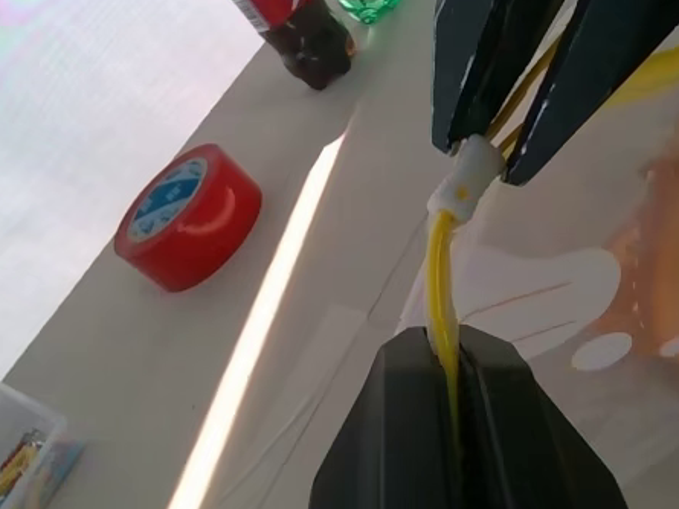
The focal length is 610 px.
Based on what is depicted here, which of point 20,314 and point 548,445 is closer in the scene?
point 548,445

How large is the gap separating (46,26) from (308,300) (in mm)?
585

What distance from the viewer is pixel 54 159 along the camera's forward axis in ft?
2.528

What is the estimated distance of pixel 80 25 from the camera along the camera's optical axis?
0.765 metres

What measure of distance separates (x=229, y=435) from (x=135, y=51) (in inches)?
25.23

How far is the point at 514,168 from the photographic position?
0.088m

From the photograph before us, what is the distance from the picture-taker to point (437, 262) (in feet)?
0.274

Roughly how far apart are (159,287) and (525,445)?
18.06 inches

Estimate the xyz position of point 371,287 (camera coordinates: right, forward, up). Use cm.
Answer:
(1.8, 32.5, -1.8)

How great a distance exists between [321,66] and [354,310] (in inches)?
11.00

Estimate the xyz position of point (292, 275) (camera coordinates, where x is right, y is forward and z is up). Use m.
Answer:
(-0.029, 0.383, -0.013)

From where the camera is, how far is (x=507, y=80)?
85 millimetres

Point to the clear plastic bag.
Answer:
(611, 311)

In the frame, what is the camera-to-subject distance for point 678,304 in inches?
6.86

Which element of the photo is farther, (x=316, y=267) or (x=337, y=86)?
(x=337, y=86)

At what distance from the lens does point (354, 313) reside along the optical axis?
320mm

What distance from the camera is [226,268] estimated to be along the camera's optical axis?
44.1cm

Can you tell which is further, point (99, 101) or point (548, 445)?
point (99, 101)
